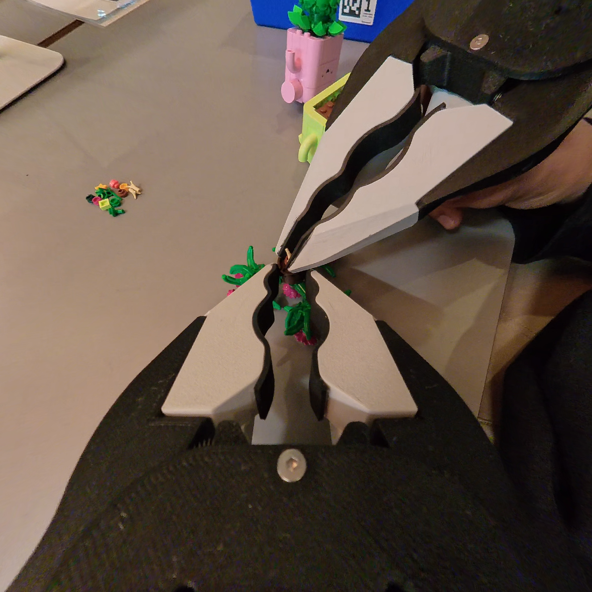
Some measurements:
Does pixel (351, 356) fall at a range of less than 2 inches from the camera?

no

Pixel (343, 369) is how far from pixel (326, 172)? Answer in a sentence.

The distance of pixel (326, 172) from pixel (343, 369) is about 3.6 inches.

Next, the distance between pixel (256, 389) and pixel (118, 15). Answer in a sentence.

In the real scene, pixel (256, 389) and pixel (118, 15) are separated by 22.1 inches, point to point.

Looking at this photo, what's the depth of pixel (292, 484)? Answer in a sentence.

Seen from the camera, pixel (292, 484) lies at a depth of 1.9 inches.

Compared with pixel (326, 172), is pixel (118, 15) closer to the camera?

no

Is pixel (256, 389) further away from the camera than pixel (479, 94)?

no

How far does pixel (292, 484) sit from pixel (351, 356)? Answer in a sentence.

The segment joining pixel (351, 356) and pixel (292, 484) has a length of 1.6 inches.

